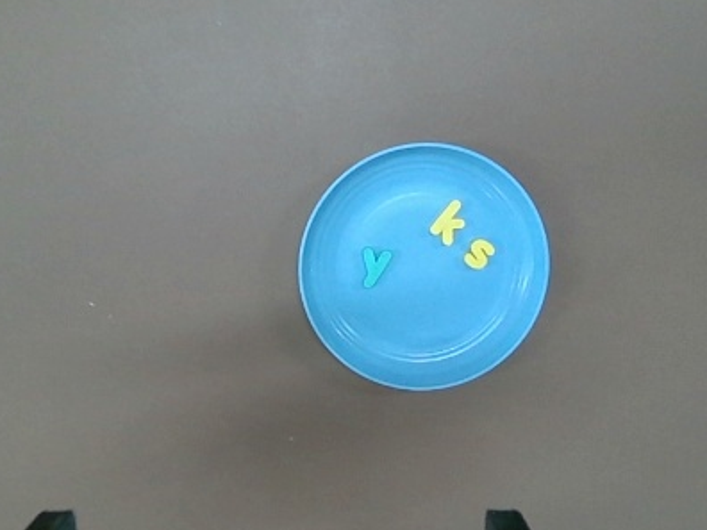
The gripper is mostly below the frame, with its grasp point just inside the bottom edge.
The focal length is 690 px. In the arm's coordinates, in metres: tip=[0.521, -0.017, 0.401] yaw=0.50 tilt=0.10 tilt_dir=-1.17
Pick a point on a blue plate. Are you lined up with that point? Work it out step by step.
Blue plate: pixel (411, 329)
Where the gripper would land: (318, 250)
Error right in the image ≈ 0.074 m
Error up in the image ≈ -0.068 m
Image right, in the arm's axes = (cos(yaw), sin(yaw)) = (cos(0.50), sin(0.50)) = (0.878, 0.479)
Image up, in the arm's axes = (-sin(yaw), cos(yaw)) = (-0.479, 0.878)
Move = error right × image right + error up × image up = 0.074 × (0.878, 0.479) + (-0.068) × (-0.479, 0.878) = (0.098, -0.024) m
Target = tip + move = (0.521, -0.017) + (0.098, -0.024) = (0.619, -0.041) m
Distance to move = √(0.098² + (-0.024)²) = 0.101 m
Lined up (within 0.02 m)? 0.101 ≥ 0.02, so no
